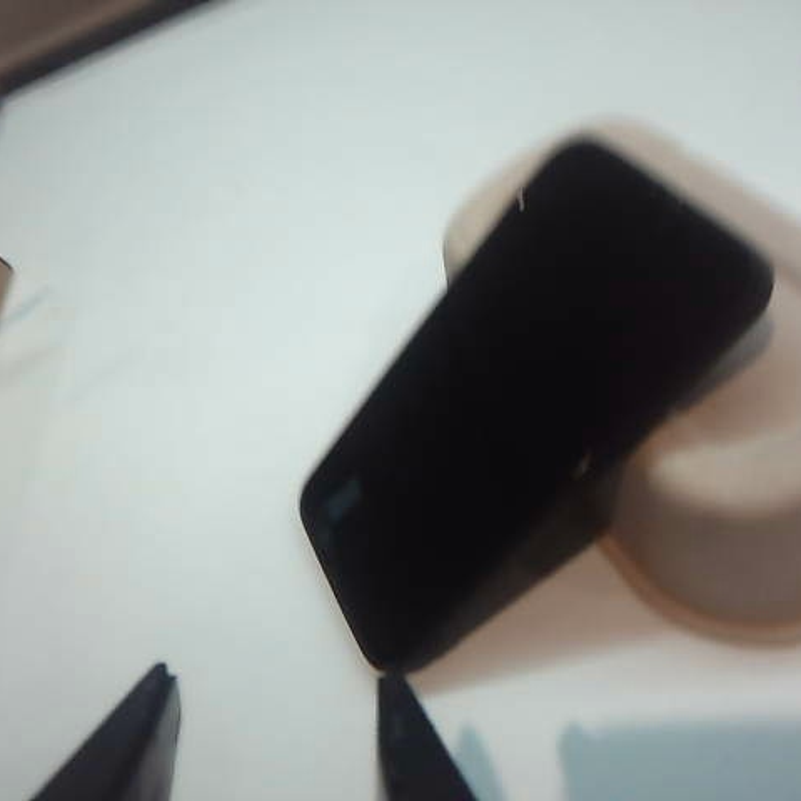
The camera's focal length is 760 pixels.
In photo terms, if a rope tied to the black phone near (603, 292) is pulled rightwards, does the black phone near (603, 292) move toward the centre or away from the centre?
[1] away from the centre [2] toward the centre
1
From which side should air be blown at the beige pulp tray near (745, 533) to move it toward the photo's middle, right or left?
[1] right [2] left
1
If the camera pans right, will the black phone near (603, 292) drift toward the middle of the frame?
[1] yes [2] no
1
